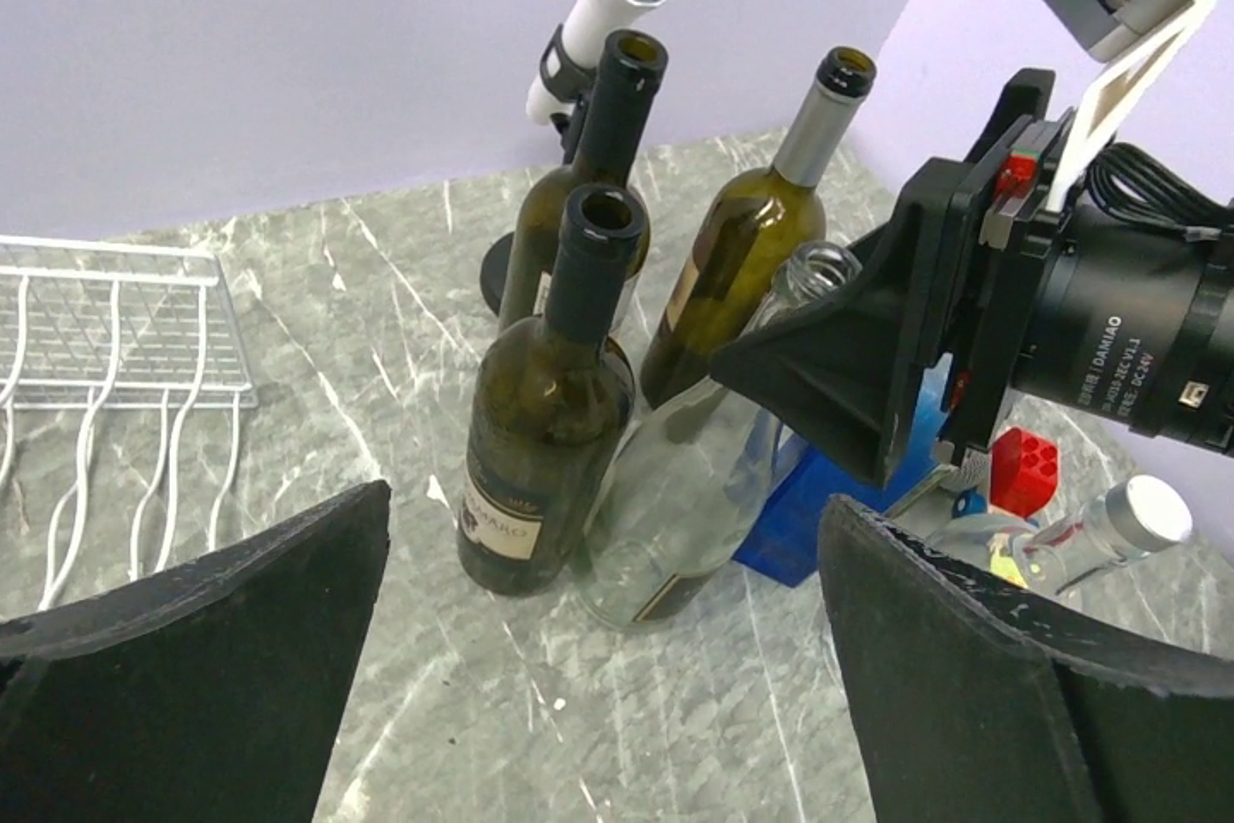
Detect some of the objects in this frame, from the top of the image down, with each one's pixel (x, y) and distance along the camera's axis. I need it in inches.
- green wine bottle: [633, 64]; 12.5 in
- green wine bottle: [761, 216]; 17.0 in
- green wine bottle: [552, 403]; 12.5 in

